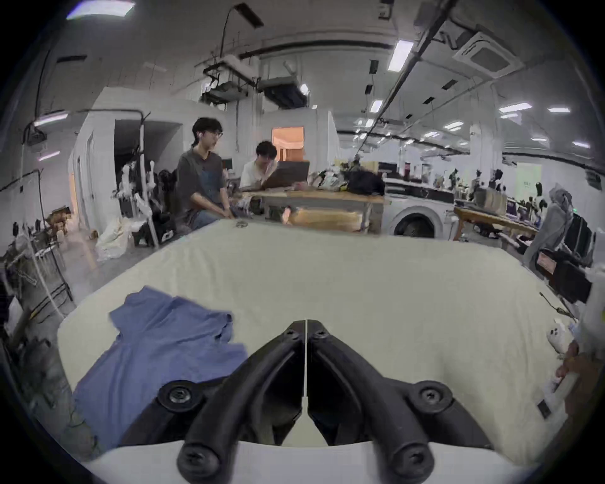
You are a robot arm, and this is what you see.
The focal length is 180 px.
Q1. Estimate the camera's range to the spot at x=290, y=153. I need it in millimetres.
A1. 5708

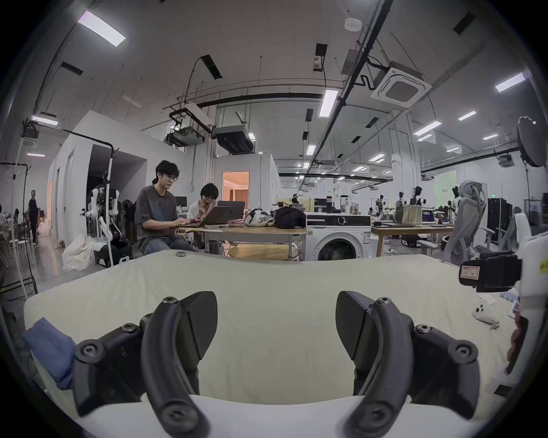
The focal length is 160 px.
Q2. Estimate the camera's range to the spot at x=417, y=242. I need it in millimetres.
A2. 2998

